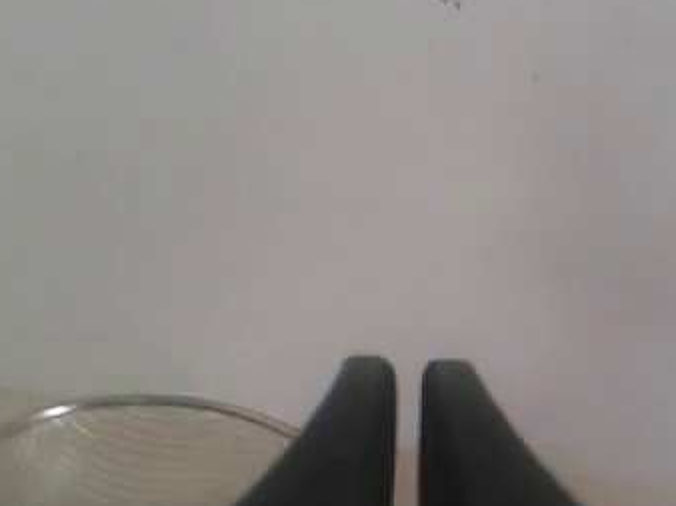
> From where this photo was taken, how far away is the point at (203, 487)? [centimetres] Digits only.
60.2
> What's the depth of the point at (169, 151) in this frame? [centimetres] Digits only.
65.6
> Distance from the point at (203, 487) to the point at (433, 313)? [centimetres] Digits only.
19.5
> Estimate the distance between the camera and the point at (425, 319). [centimetres] Digits only.
69.1
> How far would I have to move to get from the point at (475, 257) to the point at (205, 325) in a straight line? [centimetres] Digits only.
19.4
> What's the range from the camera to the point at (475, 257)? [centimetres] Digits only.
67.2
> From this vantage point, how far off is the point at (433, 313)? [centimetres] Digits only.
68.9
